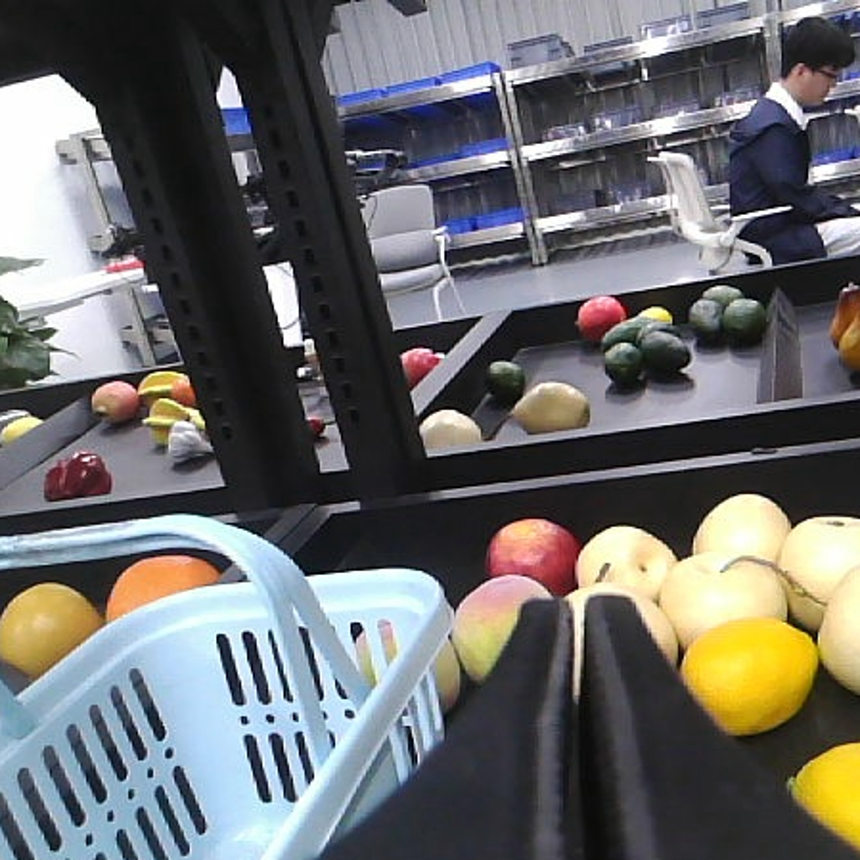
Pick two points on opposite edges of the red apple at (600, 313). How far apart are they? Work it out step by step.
Actual size ≈ 7.8 cm
Opposite edges: (579, 332), (615, 301)
Apparent size = √((615 − 579)² + (332 − 301)²) = 48 px
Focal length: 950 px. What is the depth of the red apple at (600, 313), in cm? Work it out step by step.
Distance = focal length × actual size / apparent size = 950 × 7.8 / 48 = 154.4 cm
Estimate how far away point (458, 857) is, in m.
0.065
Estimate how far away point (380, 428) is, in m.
0.880
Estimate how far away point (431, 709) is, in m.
0.476
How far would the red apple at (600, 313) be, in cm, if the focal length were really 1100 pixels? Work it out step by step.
Distance = focal length × actual size / apparent size = 1100 × 7.8 / 48 = 178.8 cm
